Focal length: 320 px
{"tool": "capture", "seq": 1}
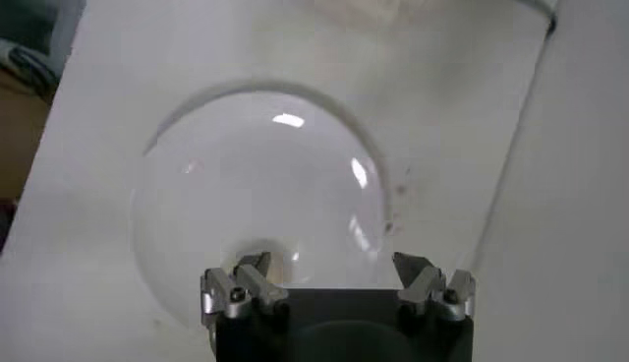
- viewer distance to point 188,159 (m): 0.394
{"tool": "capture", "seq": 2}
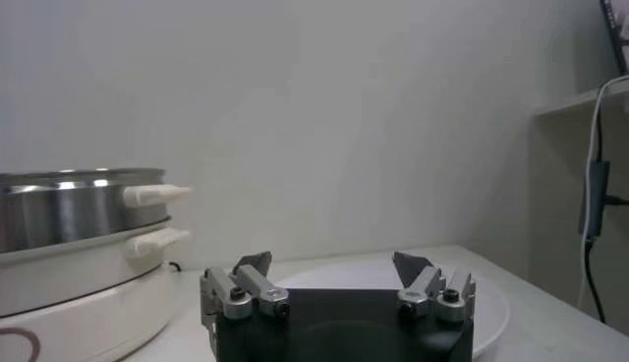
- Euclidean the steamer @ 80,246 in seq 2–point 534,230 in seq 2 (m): 0.866
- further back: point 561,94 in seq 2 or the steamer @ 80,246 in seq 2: point 561,94 in seq 2
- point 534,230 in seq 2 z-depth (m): 0.750
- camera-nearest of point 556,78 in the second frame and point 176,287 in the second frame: point 176,287 in the second frame
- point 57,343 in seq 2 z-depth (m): 0.313
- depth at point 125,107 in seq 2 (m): 0.730
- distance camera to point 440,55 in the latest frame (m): 0.727
